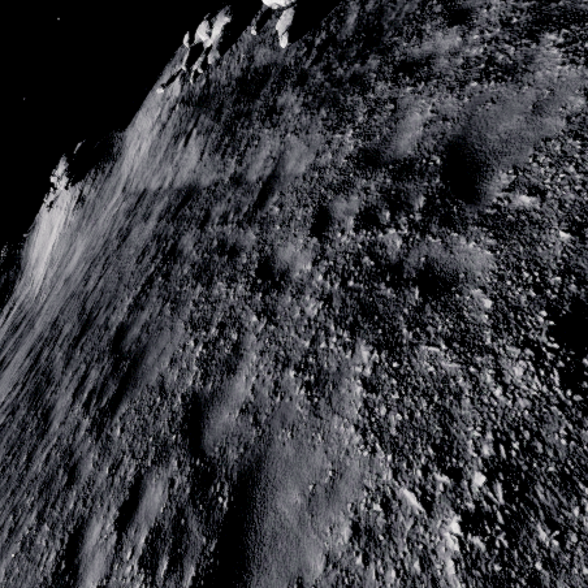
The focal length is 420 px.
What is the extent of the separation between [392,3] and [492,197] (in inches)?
285

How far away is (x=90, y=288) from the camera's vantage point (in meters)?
12.1

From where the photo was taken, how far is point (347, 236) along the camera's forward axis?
4962 millimetres

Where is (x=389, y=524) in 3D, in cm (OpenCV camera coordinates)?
(61, 148, 265)

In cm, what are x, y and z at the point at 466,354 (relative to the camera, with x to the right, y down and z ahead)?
(125, 44, 298)

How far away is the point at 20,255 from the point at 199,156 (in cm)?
2740

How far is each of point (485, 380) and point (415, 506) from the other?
938 mm

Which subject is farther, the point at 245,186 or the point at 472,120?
the point at 245,186

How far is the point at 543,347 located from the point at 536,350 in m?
0.04

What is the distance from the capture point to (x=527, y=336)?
2.75m

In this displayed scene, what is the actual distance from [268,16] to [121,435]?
14.2 m

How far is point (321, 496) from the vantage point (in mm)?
3115

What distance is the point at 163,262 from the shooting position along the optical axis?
9.27m

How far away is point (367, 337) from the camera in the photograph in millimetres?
3756

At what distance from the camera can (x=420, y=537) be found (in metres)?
2.48

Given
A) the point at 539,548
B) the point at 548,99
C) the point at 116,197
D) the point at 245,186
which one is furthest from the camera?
the point at 116,197

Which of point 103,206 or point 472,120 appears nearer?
point 472,120

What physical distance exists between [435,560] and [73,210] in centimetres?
2509

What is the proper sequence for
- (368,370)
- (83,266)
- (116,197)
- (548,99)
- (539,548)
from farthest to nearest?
1. (116,197)
2. (83,266)
3. (548,99)
4. (368,370)
5. (539,548)

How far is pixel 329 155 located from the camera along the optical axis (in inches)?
264

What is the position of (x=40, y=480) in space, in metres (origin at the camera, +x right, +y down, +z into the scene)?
(-4.07, 3.00, 6.84)

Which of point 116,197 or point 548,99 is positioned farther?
point 116,197

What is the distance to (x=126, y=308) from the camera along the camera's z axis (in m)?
9.05
